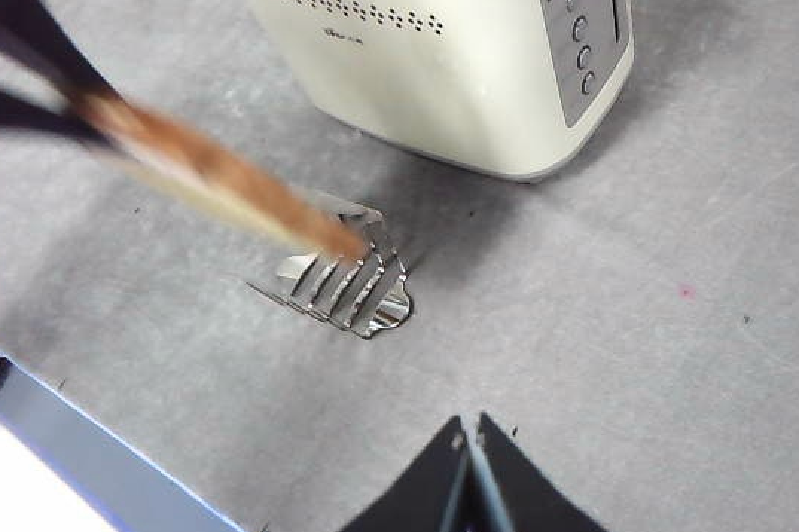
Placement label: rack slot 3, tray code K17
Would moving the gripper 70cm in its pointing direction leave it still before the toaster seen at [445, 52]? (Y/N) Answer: N
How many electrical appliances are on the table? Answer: one
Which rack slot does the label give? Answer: The label gives rack slot 3.
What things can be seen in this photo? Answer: toaster, metal rack, bread slice, robot grippers
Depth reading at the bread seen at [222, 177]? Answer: 26.0cm
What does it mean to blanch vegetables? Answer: boil briefly, then cool in ice water
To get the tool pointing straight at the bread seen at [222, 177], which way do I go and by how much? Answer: 9.6cm left, 2.3cm up
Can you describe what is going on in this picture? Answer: A dark gripper holds a blurry slice of bread over a small metal rack on a grey surface, next to a cream toaster.
